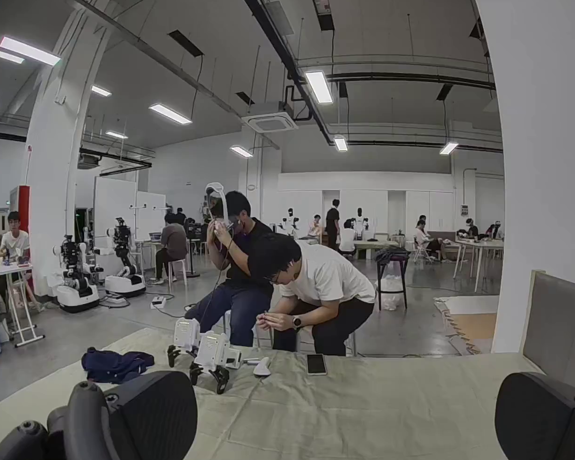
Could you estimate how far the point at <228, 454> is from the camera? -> 50.1cm
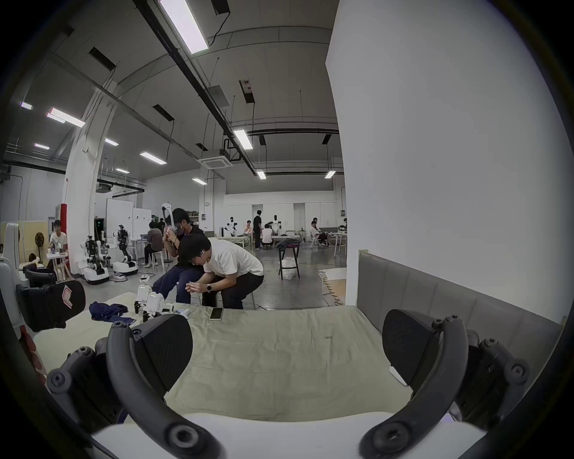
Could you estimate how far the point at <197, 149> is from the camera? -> 751.2cm
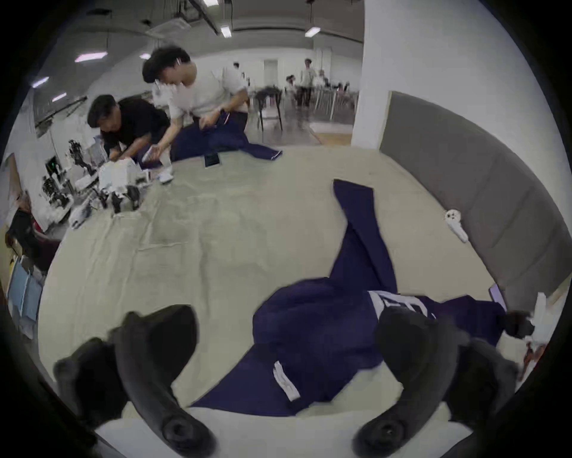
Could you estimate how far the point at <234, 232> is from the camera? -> 39.5cm
